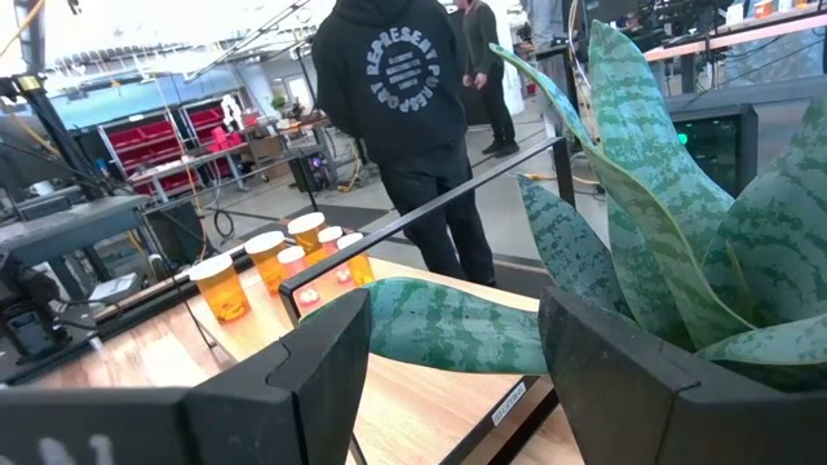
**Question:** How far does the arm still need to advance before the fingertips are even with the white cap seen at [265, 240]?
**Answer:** 14.8 in

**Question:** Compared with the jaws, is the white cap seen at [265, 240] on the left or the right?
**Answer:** left

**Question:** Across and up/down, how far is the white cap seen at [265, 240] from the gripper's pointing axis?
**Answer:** left by 7.8 in and down by 5.1 in

